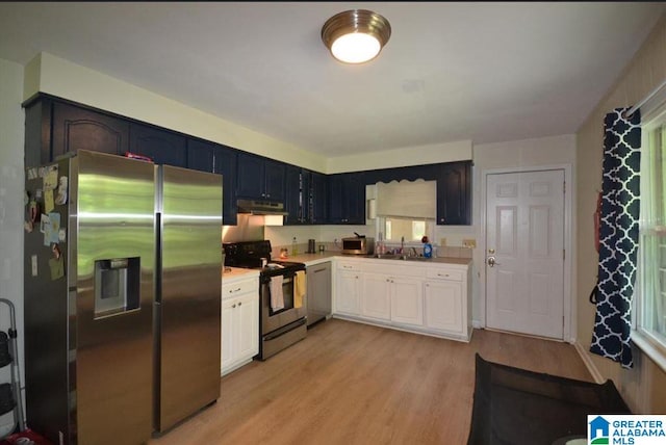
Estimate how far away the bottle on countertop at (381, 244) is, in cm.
451.2
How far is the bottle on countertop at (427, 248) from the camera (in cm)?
405.9
